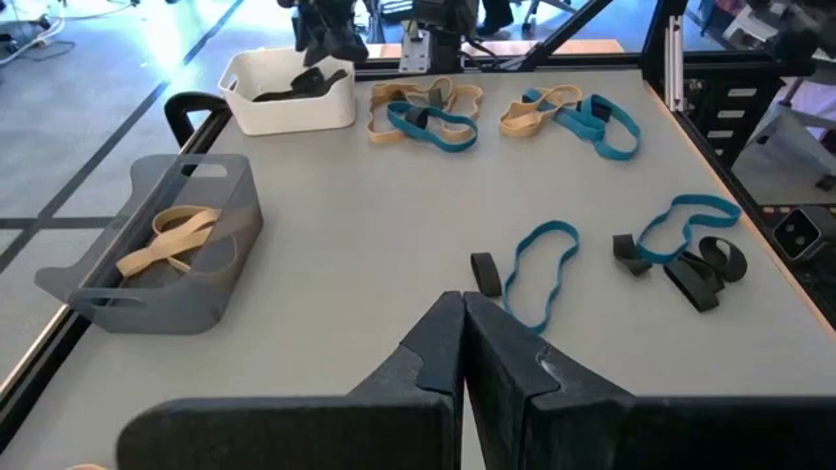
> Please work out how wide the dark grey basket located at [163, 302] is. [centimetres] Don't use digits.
Twenty-two centimetres
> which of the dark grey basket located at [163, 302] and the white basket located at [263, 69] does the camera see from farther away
The white basket
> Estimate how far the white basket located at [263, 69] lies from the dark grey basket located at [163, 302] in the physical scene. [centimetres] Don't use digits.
Forty-nine centimetres
